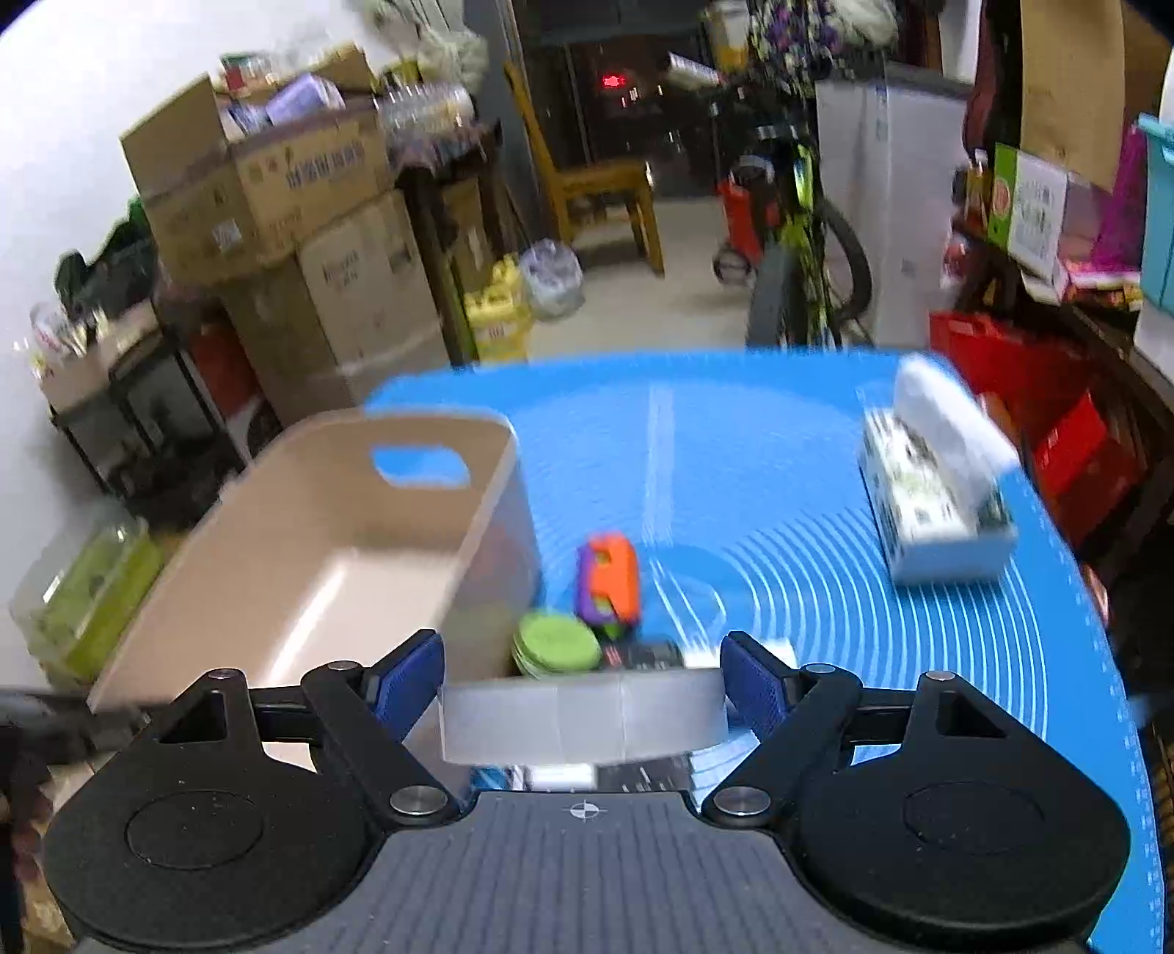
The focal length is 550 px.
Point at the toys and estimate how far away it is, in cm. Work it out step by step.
Position in the image: (610, 581)
Edge pixels: (577, 588), (640, 588)
Size in the image = 640 − 577 = 63 px
Real size ≈ 4.0 cm
Distance from the camera = focal length × real size / size in the image = 550 × 4.0 / 63 = 34.9 cm
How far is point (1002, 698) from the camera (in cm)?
24.7
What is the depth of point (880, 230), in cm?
114.8
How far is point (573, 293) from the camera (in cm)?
174.2
